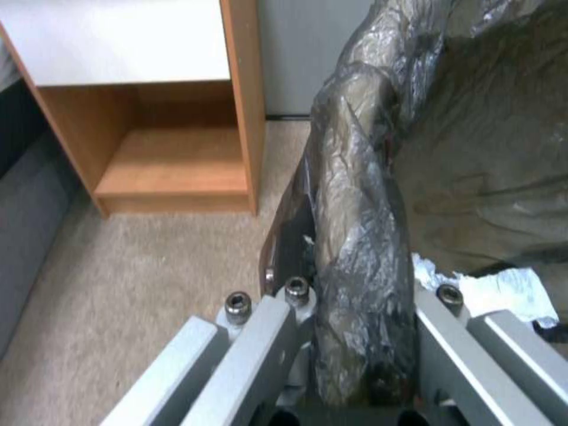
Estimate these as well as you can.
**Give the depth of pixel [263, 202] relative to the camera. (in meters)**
0.736 m

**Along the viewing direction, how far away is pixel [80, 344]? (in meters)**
0.561 m

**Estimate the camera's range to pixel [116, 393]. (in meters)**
0.510 m

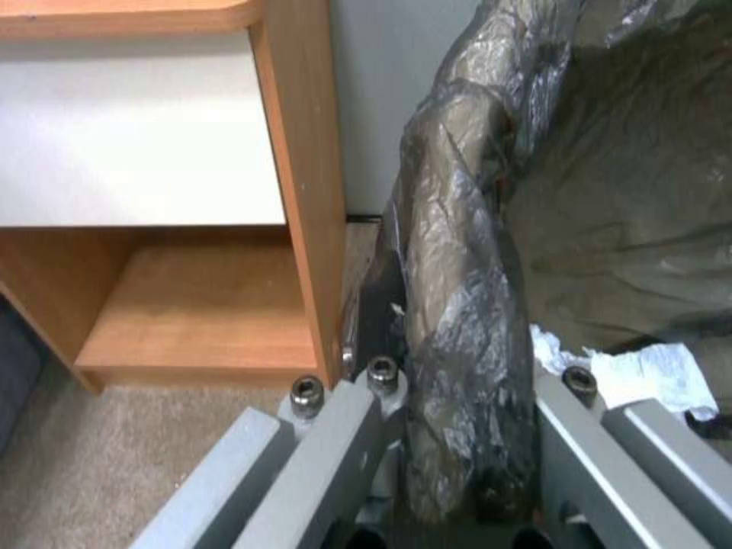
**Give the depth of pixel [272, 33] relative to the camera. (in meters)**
0.284 m

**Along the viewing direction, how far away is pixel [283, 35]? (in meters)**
0.315 m

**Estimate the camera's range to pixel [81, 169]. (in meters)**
0.343 m

